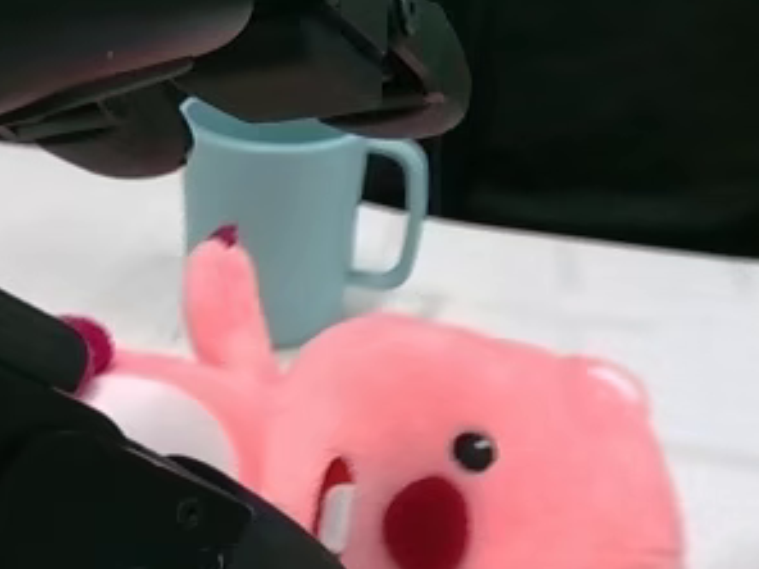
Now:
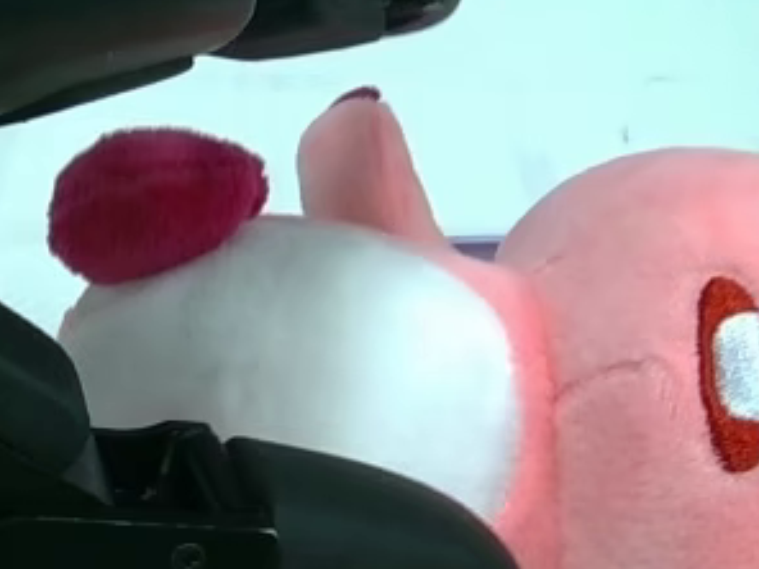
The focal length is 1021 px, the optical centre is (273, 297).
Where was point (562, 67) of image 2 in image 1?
out of view
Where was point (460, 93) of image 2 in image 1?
out of view
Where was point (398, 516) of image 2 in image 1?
on the gripper
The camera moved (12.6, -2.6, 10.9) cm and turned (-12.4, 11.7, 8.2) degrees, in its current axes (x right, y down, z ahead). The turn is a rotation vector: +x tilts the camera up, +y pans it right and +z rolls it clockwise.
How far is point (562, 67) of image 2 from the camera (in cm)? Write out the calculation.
Match in image 1: out of view, so can't triangulate
Estimated depth ≈ 40.7 cm
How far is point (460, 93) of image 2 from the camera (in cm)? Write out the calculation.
Match in image 1: out of view, so can't triangulate
Estimated depth ≈ 38.9 cm
